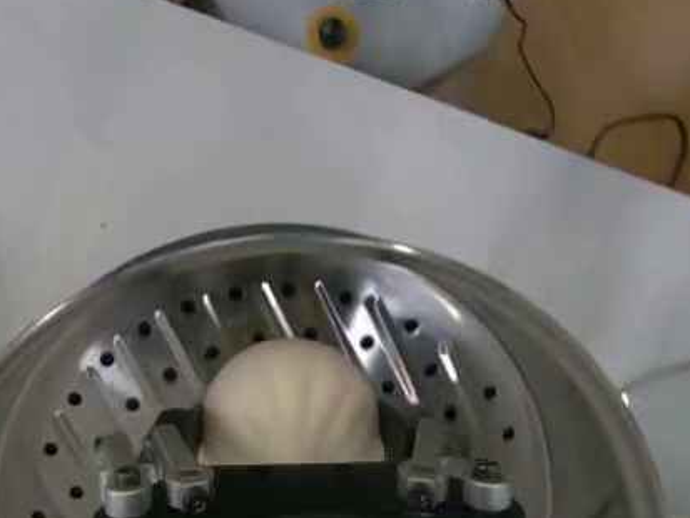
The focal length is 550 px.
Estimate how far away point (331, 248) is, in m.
0.193
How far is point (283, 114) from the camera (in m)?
0.395
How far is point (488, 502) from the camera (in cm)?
14.5
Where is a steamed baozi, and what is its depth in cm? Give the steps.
Pixel: (288, 403)
Edge pixels: (204, 401), (376, 401)
Span in pixels = 376 - 204 = 172 px
Physical span ≈ 7.4 cm
Distance from the camera = focal length * physical span / span in pixels = 550 * 7.4 / 172 = 23.7 cm
